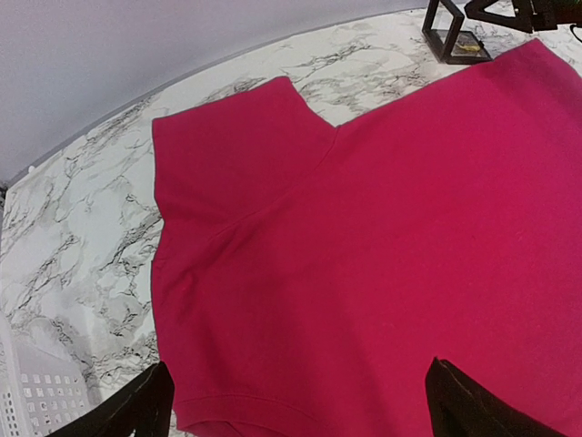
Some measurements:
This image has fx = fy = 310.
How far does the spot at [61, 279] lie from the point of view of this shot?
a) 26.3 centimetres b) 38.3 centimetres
a
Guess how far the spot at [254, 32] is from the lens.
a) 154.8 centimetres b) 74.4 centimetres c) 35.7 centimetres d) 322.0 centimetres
c
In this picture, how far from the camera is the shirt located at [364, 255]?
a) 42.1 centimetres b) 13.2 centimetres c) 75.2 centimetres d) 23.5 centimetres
d
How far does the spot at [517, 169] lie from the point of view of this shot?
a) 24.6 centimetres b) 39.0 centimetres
a
